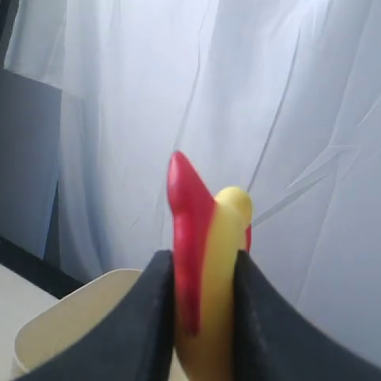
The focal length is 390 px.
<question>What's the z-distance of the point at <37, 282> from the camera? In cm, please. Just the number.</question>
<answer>104.7</answer>
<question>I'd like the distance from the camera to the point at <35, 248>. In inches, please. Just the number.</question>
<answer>46.3</answer>
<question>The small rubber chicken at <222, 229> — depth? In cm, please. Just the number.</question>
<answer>10.5</answer>
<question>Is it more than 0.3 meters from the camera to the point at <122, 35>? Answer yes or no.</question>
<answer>Yes</answer>
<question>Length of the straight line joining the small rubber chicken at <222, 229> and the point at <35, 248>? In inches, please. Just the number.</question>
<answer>46.3</answer>
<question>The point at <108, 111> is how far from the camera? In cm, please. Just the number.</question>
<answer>86.4</answer>
